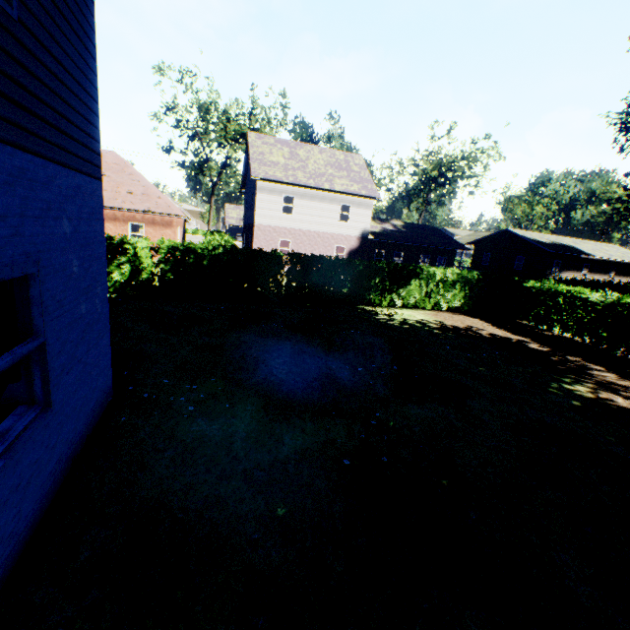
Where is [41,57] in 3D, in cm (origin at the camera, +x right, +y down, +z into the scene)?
(-255, -240, 294)

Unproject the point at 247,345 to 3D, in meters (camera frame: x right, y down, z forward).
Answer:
(-1.85, 0.83, 8.66)

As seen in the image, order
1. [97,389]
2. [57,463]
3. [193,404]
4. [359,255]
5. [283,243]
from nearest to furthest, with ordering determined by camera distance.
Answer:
[57,463]
[97,389]
[193,404]
[359,255]
[283,243]

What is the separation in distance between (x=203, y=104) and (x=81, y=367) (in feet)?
118

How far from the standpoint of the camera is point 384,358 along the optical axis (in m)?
8.82

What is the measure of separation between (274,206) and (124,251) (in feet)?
50.9

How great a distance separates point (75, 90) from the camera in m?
3.66

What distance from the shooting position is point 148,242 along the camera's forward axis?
12328 millimetres

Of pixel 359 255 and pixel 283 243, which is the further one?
pixel 283 243

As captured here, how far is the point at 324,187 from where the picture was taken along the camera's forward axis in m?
26.0

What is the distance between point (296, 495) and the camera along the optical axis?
12.7 ft

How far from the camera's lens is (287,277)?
50.5 feet

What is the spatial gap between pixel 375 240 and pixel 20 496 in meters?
28.5

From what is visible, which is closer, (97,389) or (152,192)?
(97,389)

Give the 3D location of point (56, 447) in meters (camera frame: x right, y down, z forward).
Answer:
(-2.86, 1.47, 3.49)

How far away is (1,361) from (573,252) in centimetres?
4605

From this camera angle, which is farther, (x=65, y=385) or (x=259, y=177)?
(x=259, y=177)

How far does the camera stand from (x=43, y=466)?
3.22 metres

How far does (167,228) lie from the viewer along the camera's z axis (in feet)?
77.2

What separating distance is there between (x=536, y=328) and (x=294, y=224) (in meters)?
18.5

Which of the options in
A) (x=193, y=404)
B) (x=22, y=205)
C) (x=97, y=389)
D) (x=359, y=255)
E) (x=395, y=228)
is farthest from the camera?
(x=395, y=228)

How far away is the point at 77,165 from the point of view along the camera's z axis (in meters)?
3.78

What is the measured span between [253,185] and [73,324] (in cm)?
2567
